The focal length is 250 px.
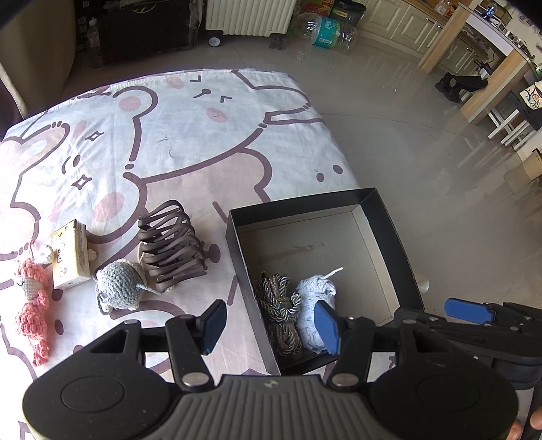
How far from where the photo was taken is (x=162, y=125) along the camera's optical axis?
1.193ft

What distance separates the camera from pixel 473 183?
85.0 cm

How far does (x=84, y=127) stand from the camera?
333mm

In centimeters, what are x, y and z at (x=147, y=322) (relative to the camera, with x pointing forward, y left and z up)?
(25.9, 14.1, -8.7)

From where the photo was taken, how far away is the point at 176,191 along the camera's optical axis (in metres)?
0.324

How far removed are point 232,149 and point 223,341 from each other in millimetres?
276

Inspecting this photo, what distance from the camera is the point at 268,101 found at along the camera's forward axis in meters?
0.434

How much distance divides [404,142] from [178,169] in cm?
82.1

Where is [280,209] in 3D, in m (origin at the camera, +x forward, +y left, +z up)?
(0.291, -0.012, 0.043)

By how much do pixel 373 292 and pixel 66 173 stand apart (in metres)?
0.510

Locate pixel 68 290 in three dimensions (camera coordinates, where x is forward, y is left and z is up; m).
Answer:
(0.244, 0.258, -0.056)

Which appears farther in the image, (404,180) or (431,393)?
(404,180)

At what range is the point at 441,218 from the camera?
68.5cm

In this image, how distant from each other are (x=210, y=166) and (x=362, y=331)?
1.070 feet

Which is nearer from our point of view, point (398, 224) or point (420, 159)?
point (398, 224)

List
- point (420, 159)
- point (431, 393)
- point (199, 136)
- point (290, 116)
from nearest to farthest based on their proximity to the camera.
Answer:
point (431, 393)
point (199, 136)
point (290, 116)
point (420, 159)

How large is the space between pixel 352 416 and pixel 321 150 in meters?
0.429

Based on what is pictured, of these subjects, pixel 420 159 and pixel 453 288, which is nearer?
pixel 453 288

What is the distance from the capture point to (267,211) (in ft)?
0.936

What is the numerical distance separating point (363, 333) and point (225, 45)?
1.157 m

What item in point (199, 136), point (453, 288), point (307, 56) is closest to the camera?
point (199, 136)

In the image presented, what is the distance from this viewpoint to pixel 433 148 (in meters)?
0.838

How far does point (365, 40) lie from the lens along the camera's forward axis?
1.211 metres
